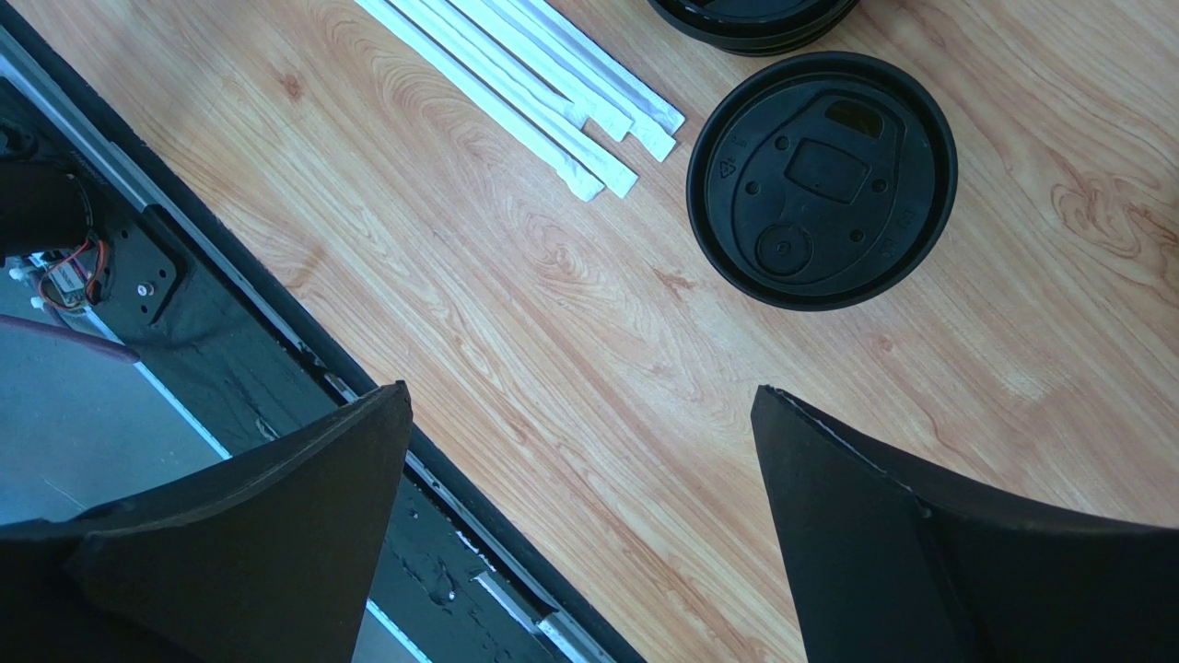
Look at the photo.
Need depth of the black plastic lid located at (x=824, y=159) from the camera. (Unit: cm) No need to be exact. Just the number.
20
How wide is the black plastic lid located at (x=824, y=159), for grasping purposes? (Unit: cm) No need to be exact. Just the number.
9
